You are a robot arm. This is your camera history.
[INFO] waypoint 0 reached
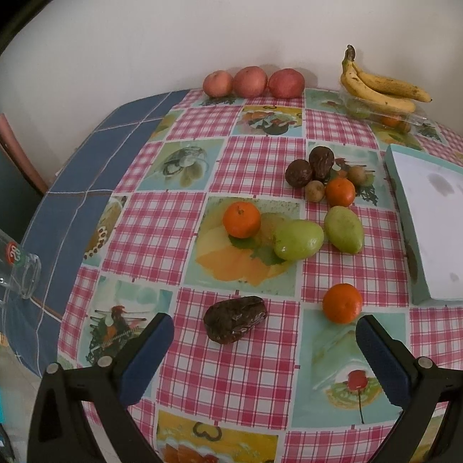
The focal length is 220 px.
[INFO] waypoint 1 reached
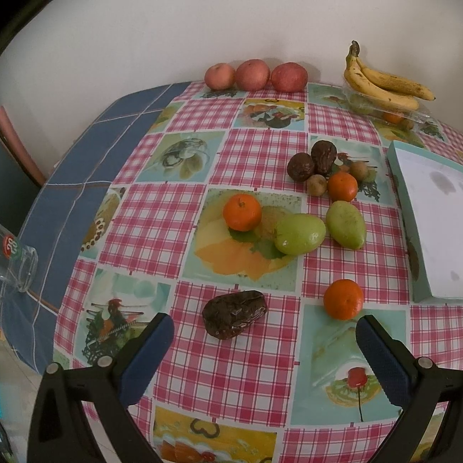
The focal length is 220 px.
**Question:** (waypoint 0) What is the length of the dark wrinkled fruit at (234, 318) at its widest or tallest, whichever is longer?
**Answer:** around 0.055 meters

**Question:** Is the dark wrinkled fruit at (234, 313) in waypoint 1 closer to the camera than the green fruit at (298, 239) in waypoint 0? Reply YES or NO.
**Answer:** YES

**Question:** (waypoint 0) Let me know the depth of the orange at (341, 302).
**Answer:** around 0.170 meters

